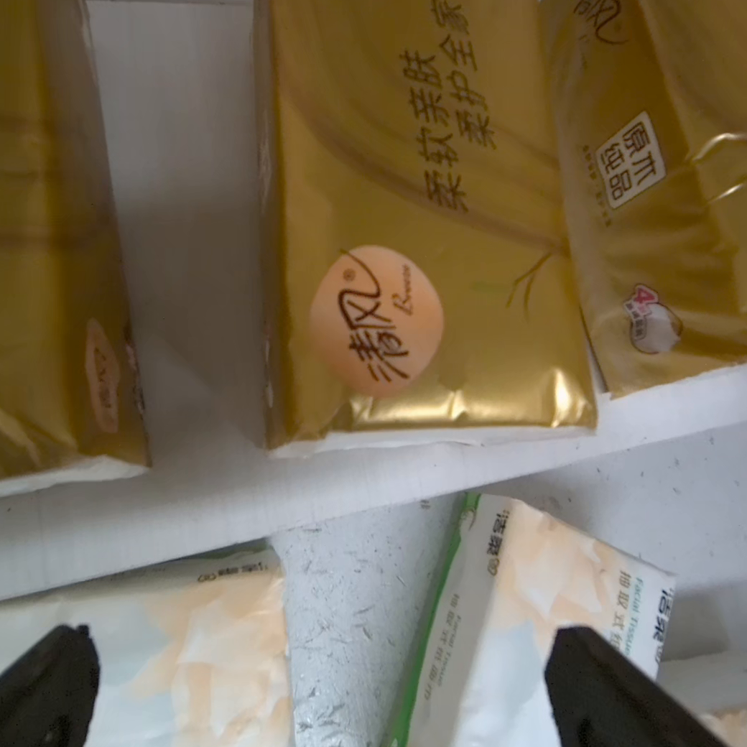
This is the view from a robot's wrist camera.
left/right shift for the white pack at column 534, row 579 - Right by 87 millimeters.
end effector to the white pack at column 534, row 579 axial - 80 millimeters.
